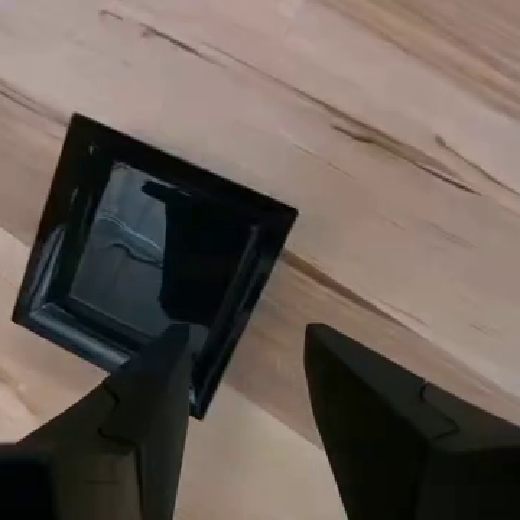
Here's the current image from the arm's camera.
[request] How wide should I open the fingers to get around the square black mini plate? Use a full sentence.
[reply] The true width of the square black mini plate is 68 mm.
